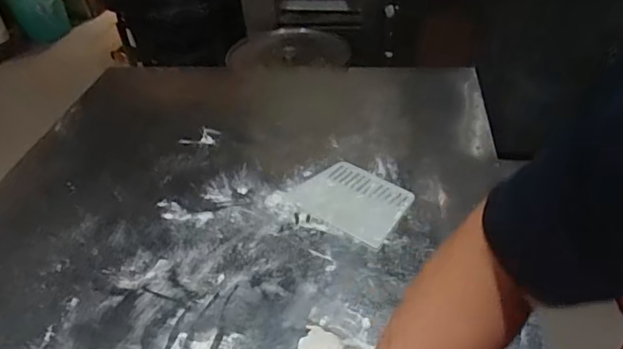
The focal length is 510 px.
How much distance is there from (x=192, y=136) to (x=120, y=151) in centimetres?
11.5

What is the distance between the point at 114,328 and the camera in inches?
22.89

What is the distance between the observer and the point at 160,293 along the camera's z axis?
0.617 metres

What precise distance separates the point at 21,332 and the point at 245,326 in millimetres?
246

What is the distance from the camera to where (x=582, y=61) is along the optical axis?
3.988 ft

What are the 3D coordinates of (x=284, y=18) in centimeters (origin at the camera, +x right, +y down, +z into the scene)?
(-8.9, -54.1, 180.1)

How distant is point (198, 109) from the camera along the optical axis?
0.922 m

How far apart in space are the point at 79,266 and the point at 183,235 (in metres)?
0.128

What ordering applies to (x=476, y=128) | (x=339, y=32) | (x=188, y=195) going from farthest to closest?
1. (x=339, y=32)
2. (x=476, y=128)
3. (x=188, y=195)

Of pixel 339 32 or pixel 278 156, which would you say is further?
pixel 339 32

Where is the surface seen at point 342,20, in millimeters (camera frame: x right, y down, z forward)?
(105, -518, 1723)

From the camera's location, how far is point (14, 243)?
687 millimetres

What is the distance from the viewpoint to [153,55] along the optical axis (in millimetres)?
1917

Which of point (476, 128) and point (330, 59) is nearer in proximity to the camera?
point (476, 128)

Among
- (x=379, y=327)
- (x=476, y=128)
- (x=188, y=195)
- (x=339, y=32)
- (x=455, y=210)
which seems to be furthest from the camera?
(x=339, y=32)

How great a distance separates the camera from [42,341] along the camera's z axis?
1.869ft

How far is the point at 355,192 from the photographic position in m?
0.726

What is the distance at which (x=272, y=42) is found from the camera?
1.722 m

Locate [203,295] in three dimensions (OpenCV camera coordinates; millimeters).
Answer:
(-128, 145, 612)

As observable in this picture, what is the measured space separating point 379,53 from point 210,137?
89.3cm

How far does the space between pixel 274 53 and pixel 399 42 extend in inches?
17.15

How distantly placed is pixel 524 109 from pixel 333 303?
2.950 feet

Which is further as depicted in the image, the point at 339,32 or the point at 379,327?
the point at 339,32
